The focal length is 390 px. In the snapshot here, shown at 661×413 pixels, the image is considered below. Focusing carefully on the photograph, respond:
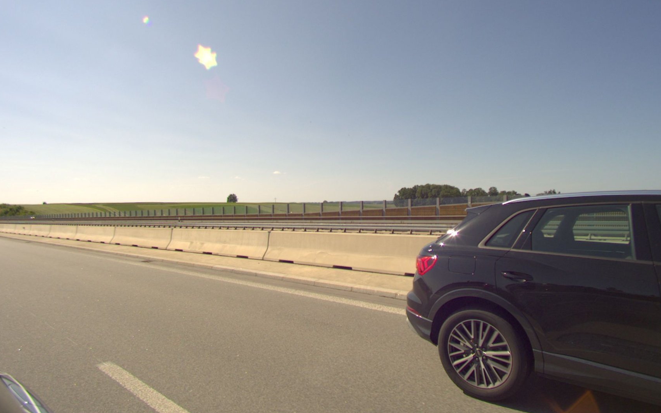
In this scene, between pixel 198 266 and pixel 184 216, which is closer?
pixel 198 266

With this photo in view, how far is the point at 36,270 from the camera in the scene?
11.6 meters

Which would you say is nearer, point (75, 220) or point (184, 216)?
point (184, 216)

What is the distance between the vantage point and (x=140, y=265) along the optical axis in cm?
1248

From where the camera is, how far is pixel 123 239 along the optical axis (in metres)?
18.4

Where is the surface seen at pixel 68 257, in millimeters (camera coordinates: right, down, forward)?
(-10313, 1967, 15628)

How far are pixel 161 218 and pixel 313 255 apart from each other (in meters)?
44.0

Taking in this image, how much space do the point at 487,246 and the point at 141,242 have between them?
16.4 metres

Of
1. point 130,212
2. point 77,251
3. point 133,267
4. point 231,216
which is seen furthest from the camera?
point 130,212

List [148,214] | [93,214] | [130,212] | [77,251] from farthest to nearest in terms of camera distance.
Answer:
[93,214], [130,212], [148,214], [77,251]

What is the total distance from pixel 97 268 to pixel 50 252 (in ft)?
28.8

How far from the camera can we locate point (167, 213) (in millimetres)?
47986

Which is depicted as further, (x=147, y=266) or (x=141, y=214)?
(x=141, y=214)

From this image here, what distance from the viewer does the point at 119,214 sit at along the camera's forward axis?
58.8 m

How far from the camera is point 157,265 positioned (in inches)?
487

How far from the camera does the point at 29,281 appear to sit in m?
9.53

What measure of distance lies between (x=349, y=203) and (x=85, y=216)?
256 ft

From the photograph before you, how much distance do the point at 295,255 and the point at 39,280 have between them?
6144 millimetres

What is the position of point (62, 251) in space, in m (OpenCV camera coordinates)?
(-12.57, 2.08, 18.60)

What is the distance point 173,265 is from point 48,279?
3151 millimetres

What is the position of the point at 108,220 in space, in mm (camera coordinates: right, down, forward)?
(-34462, 2165, 61385)

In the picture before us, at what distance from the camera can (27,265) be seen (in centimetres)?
1295

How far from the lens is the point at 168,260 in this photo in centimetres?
1275
